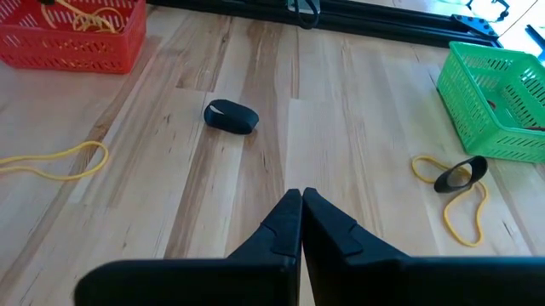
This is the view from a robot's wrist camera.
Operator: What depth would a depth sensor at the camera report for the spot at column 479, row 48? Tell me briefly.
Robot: Depth: 346mm.
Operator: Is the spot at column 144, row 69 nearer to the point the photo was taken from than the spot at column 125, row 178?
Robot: no
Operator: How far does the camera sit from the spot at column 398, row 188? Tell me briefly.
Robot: About 268mm from the camera.
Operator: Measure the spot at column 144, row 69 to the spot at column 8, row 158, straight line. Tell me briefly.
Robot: 158mm or so.
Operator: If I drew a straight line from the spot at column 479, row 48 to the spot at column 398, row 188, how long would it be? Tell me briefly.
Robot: Looks like 229mm.
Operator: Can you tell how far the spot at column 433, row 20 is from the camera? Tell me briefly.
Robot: It's 465mm away.
